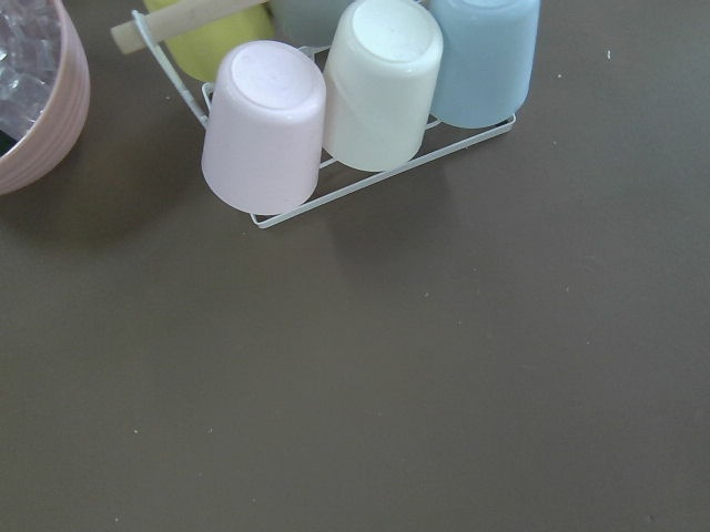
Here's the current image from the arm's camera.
Which one is closer to the lens, the spot at pixel <394, 150> or the spot at pixel <83, 402>, in this image?
Options: the spot at pixel <83, 402> | the spot at pixel <394, 150>
Answer: the spot at pixel <394, 150>
